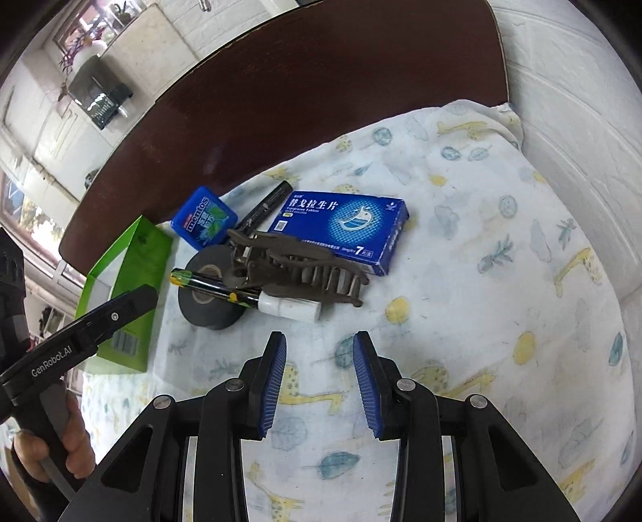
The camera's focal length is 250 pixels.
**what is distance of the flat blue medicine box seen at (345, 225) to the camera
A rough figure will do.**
Around 175 millimeters.

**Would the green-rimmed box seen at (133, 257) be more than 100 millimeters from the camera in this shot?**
Yep.

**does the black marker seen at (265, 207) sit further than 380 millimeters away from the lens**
Nope.

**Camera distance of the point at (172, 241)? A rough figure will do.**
Around 330 millimeters.

